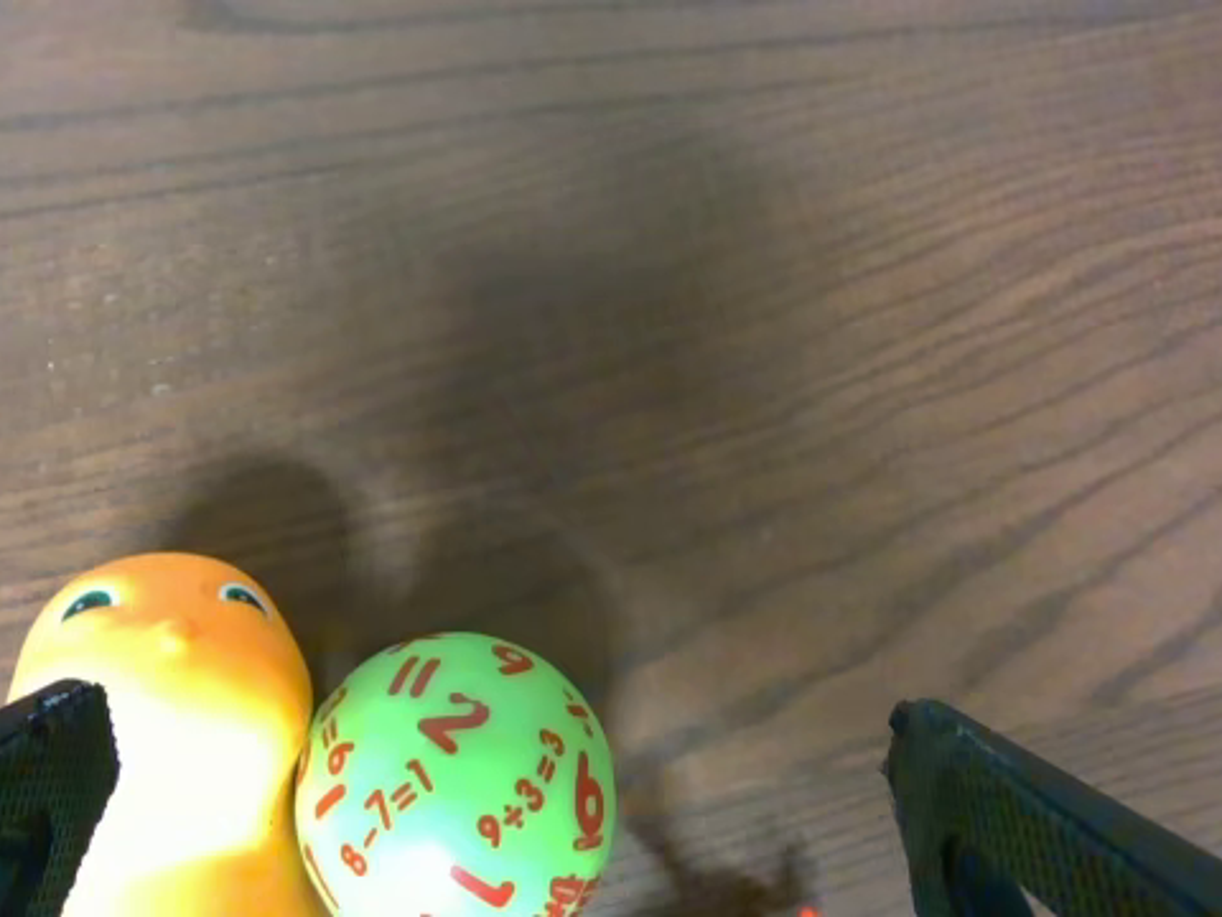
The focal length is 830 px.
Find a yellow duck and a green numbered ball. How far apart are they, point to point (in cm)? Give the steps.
Yellow duck: pixel (164, 627), depth ≈ 15.6 cm
Green numbered ball: pixel (454, 803), depth ≈ 14.4 cm
Difference in the image plane ≈ 6.2 cm
Depth difference = 15.6 - 14.4 = 1.2 cm
Straight-line distance = √(difference in the image plane² + depth difference²) = √(6.2² + 1.2²) = 6.3 cm
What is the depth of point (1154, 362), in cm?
23.1
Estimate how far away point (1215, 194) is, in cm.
24.4
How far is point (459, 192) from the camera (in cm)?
24.6
